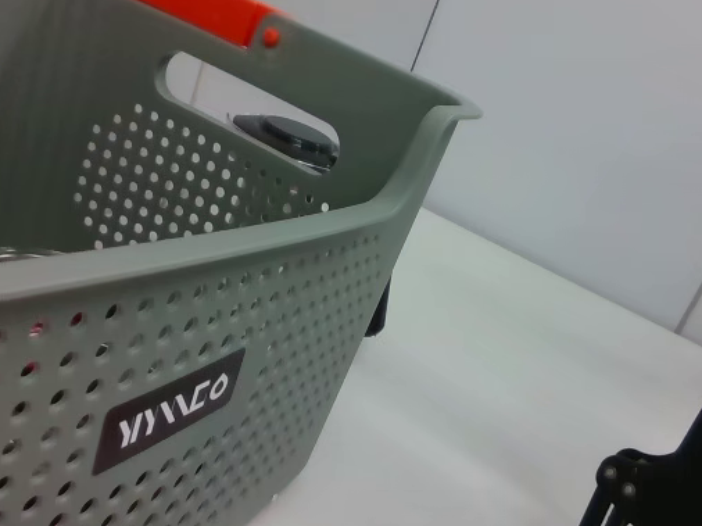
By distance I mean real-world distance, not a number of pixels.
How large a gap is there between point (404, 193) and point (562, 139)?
0.62m

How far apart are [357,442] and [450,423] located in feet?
0.26

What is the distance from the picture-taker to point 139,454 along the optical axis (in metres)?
0.23

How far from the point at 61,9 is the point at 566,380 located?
0.42m

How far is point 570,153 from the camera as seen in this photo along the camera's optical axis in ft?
2.88

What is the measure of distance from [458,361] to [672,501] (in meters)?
0.27

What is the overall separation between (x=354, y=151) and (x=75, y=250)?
0.581 feet

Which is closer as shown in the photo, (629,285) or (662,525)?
(662,525)

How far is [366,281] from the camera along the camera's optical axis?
1.091 ft

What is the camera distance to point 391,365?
0.55 metres

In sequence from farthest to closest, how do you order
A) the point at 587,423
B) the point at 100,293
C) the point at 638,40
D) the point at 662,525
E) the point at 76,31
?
the point at 638,40 → the point at 587,423 → the point at 76,31 → the point at 662,525 → the point at 100,293

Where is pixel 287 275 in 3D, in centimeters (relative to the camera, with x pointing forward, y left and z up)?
(26.1, 1.9, -0.4)

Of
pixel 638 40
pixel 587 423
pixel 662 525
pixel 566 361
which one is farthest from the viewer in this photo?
pixel 638 40

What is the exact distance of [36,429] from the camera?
0.636 feet

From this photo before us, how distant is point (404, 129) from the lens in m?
0.39

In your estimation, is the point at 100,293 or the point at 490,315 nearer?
the point at 100,293

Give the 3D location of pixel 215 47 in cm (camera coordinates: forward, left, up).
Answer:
(43.3, 6.8, 10.8)

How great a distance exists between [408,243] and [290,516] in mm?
459

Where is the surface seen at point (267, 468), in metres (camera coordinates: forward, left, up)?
(0.332, 0.033, -0.081)

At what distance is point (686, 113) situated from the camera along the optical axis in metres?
0.81

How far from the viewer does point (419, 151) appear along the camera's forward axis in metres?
0.30

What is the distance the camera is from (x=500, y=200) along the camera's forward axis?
92.3cm

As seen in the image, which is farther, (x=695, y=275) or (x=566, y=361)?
(x=695, y=275)
